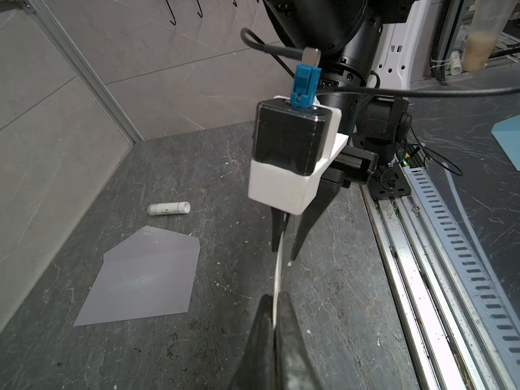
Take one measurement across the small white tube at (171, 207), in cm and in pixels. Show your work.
Actual size ~ 10.5 cm
Edges: (147, 209), (190, 207)
Size in pixels = sqrt((190 - 147)**2 + (209 - 207)**2) = 43 px
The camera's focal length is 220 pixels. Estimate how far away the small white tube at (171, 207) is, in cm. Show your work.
Distance = focal length * actual size / size in pixels = 220 * 10.5 / 43 = 53.7 cm
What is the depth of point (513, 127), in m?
0.459
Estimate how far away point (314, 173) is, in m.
0.101
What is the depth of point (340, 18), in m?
0.137
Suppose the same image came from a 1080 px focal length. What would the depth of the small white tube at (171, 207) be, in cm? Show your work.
Distance = focal length * actual size / size in pixels = 1080 * 10.5 / 43 = 263.7 cm
